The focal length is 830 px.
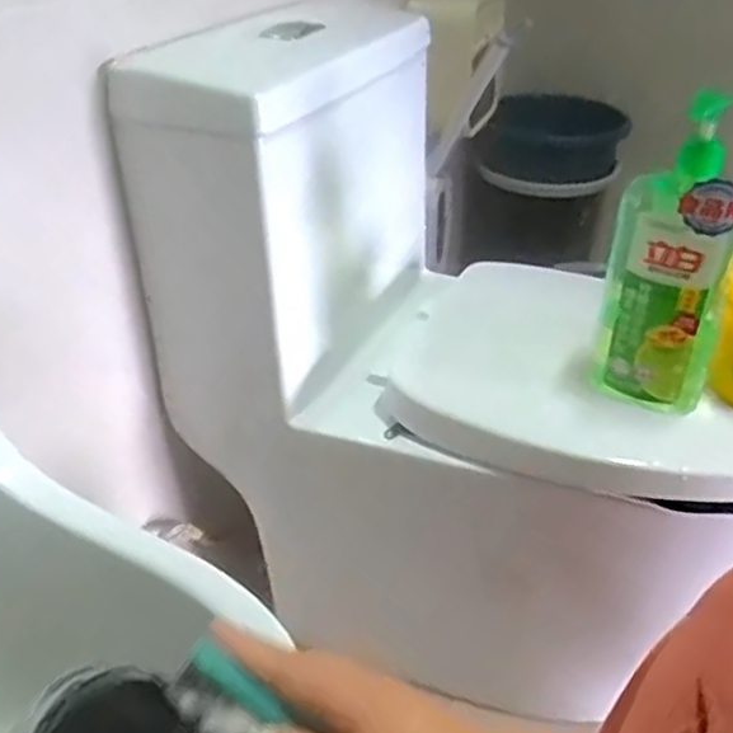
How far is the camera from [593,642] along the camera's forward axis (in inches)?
38.38

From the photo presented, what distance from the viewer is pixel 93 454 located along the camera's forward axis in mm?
920

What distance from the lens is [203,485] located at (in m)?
0.97

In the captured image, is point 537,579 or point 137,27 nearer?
point 137,27

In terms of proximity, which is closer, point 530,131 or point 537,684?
point 537,684

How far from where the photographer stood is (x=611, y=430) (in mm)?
763

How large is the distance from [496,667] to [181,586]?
0.58 m

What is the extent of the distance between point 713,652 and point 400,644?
0.50 m

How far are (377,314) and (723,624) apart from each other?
58.0 centimetres

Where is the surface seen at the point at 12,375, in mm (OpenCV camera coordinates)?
(-363, 8, 868)

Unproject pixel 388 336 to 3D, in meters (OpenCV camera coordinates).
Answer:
(0.026, -0.037, 1.005)

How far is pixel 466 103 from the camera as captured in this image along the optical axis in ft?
4.33

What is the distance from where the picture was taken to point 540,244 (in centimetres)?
179.9

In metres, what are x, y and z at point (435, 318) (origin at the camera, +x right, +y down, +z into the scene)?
(0.084, -0.059, 1.018)

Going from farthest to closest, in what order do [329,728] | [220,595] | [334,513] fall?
[334,513], [220,595], [329,728]

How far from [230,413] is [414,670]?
1.318ft

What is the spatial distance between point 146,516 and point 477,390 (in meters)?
0.41

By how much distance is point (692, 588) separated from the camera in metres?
0.90

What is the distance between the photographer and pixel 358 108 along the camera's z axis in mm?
845

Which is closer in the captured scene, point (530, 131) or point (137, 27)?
point (137, 27)

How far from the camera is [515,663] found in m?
1.02

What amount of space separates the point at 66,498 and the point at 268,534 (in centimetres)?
40.6

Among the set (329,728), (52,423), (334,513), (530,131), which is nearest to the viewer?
(329,728)
